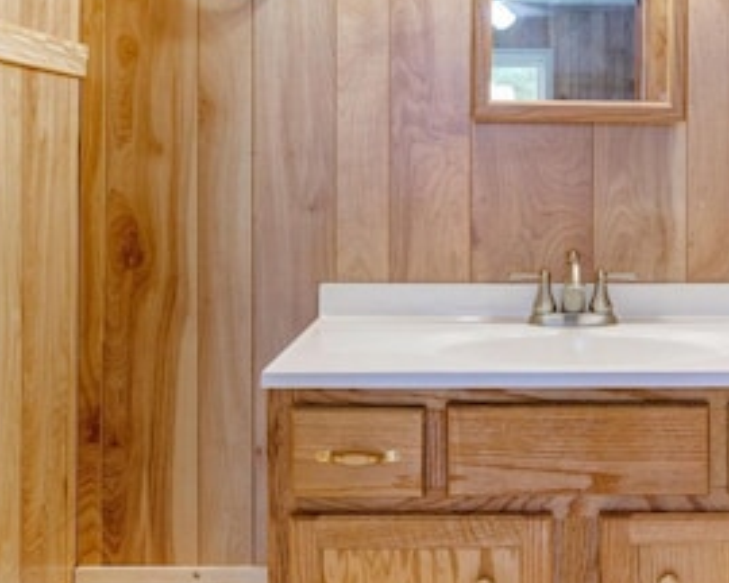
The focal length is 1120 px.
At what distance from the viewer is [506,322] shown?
6.79ft

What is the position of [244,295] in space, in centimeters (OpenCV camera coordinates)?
(-22, 0, 216)

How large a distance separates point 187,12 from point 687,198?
1.00 meters

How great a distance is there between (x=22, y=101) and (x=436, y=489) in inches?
36.4

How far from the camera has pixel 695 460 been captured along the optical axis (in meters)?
1.61

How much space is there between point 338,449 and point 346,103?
716 millimetres

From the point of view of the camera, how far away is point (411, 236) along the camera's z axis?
6.90 feet

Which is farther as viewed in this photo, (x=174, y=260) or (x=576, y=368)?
(x=174, y=260)

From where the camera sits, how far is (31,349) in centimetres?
198

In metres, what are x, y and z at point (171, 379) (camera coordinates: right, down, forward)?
(-0.35, 0.16, 2.19)

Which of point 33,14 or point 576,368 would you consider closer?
point 576,368

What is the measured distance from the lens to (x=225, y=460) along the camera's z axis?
7.18 feet

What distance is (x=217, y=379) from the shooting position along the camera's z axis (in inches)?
85.8

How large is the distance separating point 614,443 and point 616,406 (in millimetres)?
55

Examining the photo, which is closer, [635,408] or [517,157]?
[635,408]

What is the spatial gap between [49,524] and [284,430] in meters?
0.62

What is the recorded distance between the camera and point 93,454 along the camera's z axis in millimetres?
2210

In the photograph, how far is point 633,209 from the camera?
6.69 feet

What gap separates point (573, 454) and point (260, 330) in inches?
29.3

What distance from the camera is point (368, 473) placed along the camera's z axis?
1667mm

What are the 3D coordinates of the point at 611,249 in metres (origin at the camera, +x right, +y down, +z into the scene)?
(0.46, -0.08, 2.05)
